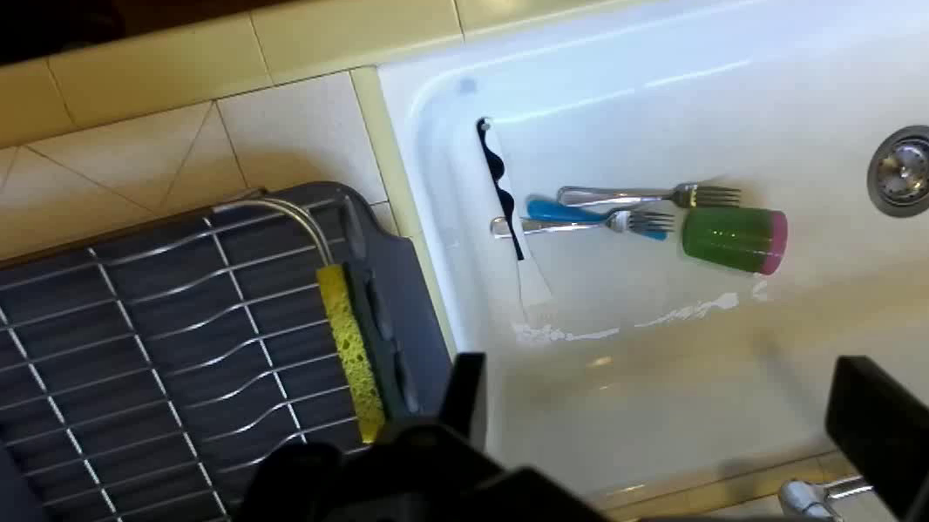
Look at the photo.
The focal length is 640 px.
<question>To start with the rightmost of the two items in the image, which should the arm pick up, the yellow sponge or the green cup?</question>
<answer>The green cup</answer>
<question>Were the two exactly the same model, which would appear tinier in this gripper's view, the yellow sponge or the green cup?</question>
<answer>The green cup</answer>
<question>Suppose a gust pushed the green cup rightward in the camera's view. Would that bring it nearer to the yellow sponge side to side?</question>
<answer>No</answer>
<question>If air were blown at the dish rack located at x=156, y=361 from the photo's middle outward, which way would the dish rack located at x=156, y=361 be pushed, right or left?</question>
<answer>Left</answer>
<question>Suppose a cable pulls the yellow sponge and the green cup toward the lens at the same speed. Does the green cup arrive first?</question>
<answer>No</answer>
